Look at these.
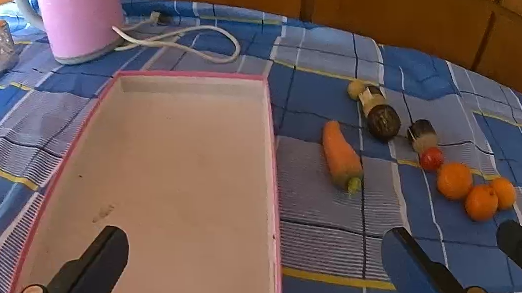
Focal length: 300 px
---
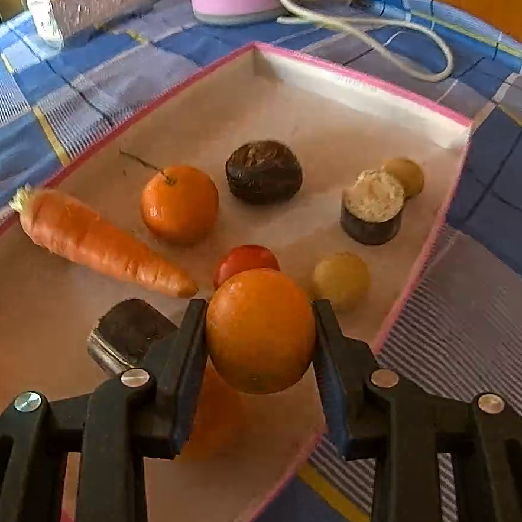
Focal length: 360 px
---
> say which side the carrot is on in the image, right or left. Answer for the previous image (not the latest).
right
